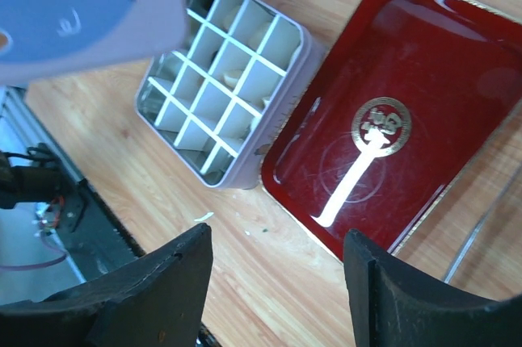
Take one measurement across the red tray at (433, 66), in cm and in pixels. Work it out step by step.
Actual size ≈ 16.4 cm
Edges: (328, 56), (464, 166)
Apparent size = sqrt((464 - 328)^2 + (166 - 56)^2) = 175 px
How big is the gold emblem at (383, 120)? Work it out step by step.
Actual size ≈ 5.2 cm
Edges: (371, 151), (393, 98)
Apparent size = sqrt((393 - 371)^2 + (151 - 98)^2) = 57 px
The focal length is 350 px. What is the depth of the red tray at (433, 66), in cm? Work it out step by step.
Distance from the camera = focal length * actual size / apparent size = 350 * 16.4 / 175 = 32.8 cm
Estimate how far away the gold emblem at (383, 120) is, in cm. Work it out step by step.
Distance from the camera = focal length * actual size / apparent size = 350 * 5.2 / 57 = 31.9 cm
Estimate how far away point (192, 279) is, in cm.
11.8
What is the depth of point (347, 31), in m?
0.333
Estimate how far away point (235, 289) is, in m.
0.412
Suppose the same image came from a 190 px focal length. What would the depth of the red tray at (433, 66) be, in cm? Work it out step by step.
Distance from the camera = focal length * actual size / apparent size = 190 * 16.4 / 175 = 17.8 cm
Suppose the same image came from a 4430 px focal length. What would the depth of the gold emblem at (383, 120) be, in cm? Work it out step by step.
Distance from the camera = focal length * actual size / apparent size = 4430 * 5.2 / 57 = 404.1 cm
